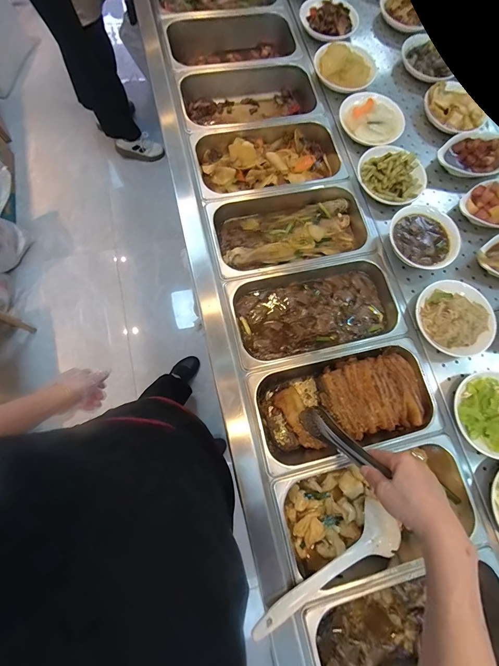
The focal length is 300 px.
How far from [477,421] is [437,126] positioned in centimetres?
63.9

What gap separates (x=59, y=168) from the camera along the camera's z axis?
1.579 m

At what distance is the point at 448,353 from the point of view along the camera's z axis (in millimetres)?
559

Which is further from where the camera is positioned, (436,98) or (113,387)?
(113,387)

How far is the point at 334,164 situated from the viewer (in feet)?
2.212

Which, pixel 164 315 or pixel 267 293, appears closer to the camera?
pixel 267 293

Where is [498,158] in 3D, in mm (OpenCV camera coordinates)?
(537, -376, 656)

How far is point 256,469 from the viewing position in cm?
49.1

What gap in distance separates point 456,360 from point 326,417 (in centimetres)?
26.5

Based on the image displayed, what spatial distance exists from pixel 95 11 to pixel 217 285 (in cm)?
130.4

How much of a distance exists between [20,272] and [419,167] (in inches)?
63.67

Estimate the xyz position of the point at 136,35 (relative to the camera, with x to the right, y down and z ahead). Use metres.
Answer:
(-0.550, -1.450, 1.482)

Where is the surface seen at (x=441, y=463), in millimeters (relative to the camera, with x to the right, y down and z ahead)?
(357, 242, 565)

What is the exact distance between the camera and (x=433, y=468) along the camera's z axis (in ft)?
1.878

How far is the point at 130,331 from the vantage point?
1.478 m

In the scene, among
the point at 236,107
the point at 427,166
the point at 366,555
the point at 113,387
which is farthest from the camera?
the point at 113,387

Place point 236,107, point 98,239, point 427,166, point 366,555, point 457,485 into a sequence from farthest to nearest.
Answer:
1. point 98,239
2. point 236,107
3. point 427,166
4. point 457,485
5. point 366,555

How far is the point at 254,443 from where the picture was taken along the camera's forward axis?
0.502 m

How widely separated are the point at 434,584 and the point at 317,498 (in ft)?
0.801

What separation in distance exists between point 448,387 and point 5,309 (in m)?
1.660

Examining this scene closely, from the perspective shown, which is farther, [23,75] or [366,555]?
[23,75]

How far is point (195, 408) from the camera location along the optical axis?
1390 mm

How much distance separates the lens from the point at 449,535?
30.5 cm
